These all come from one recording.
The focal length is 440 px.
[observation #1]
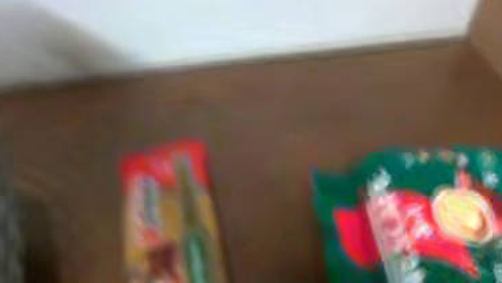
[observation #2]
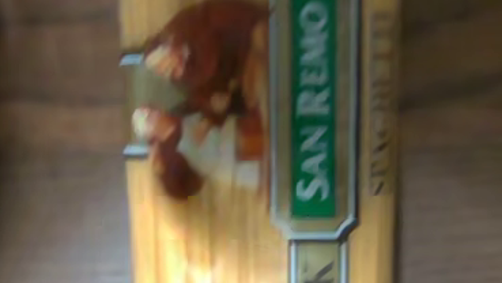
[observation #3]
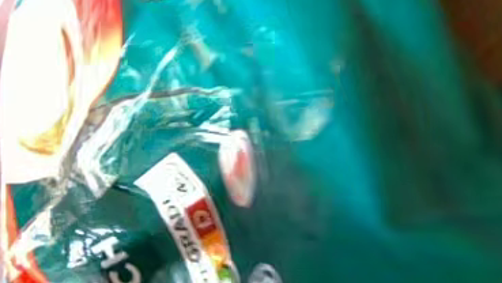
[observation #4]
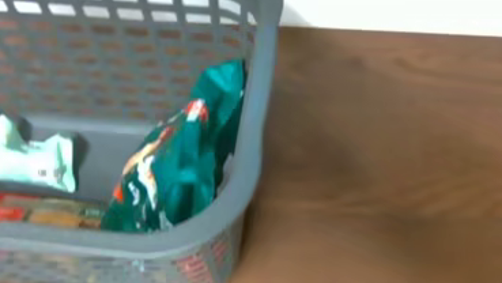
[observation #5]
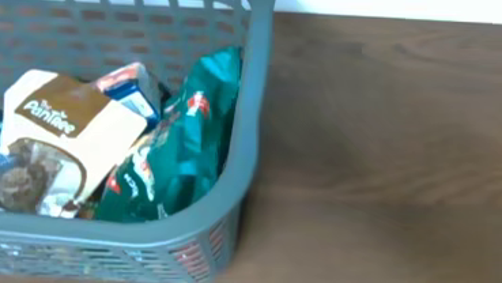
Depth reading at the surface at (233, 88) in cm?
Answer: 46
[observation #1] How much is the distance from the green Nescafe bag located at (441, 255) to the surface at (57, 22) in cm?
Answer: 50
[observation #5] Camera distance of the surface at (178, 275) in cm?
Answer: 44
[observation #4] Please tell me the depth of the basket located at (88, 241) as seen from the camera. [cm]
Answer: 30
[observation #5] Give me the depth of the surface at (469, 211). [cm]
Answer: 54
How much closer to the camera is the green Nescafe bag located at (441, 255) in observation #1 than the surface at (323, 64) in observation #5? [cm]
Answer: 37
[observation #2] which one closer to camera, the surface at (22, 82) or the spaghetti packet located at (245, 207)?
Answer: spaghetti packet located at (245, 207)
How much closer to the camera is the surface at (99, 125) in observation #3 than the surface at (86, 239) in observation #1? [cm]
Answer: 33
